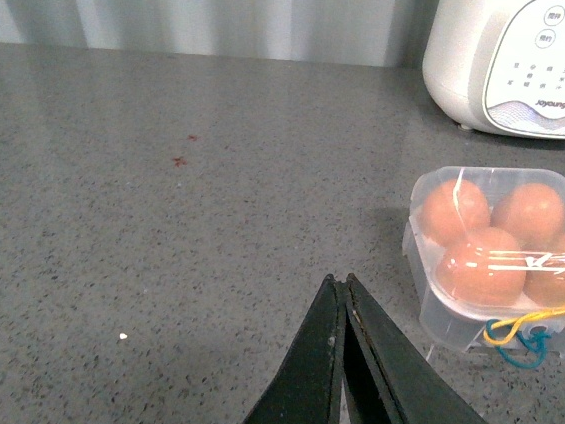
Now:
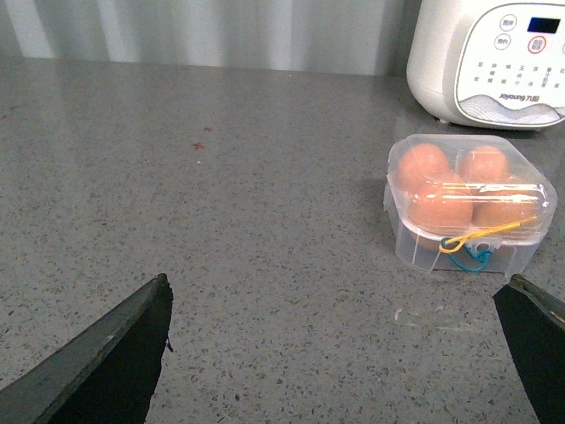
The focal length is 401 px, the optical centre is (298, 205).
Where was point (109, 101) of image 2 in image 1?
[81, 99]
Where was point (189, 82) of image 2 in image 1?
[176, 74]
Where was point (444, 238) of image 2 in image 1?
[490, 320]
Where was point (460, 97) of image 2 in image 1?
[489, 103]
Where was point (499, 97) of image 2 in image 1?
[536, 104]
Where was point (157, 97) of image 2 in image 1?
[137, 94]
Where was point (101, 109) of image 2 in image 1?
[71, 109]
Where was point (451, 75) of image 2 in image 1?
[479, 77]
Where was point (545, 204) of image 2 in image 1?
out of view
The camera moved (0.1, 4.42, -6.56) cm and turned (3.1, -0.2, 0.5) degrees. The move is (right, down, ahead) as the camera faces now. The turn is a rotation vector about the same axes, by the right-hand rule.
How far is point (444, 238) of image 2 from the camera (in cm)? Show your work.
In image 1: (490, 320)
Lens distortion: small
Without the rotation = (490, 320) rotated by (-3.1, 0.2, -0.5) degrees = (496, 342)
Disparity in y = 342 − 238 = 104 px
Pixels from centre = 342 − 205 = 137 px
Depth = (focal length × move down − pixels from centre × move ahead) / disparity = (401 × 4.42 − 137 × (-6.56)) / 104 = (1772.42 − (-898.72)) / 104 = 2671.14 / 104 = 25.7 cm
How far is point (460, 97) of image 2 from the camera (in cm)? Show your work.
In image 1: (489, 103)
Lens distortion: small
Without the rotation = (489, 103) rotated by (-3.1, 0.2, -0.5) degrees = (488, 124)
Disparity in x = 488 − 460 = 28 px
Pixels from centre = 488 − 298 = 190 px
Depth = (focal length × move right − pixels from centre × move ahead) / disparity = (401 × 0.1 − 190 × (-6.56)) / 28 = (40.1 − (-1246.4)) / 28 = 1286.5 / 28 = 45.9 cm
